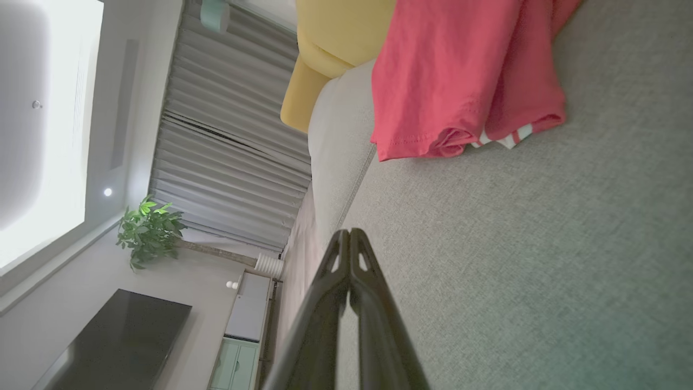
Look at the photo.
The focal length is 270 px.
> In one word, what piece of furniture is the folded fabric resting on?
Sofa
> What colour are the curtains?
Grey
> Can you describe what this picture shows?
A tilted view of a living room shows a dark gripper over a grey sofa with a folded red cloth item and yellow cushions, with a plant, curtains and a dark TV screen in the background.
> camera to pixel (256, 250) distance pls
4.08 m
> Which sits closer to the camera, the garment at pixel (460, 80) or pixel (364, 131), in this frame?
the garment at pixel (460, 80)
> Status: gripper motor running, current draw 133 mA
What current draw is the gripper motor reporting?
133 mA
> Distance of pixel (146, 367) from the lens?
2.04 m
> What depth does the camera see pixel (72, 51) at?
2.13 m
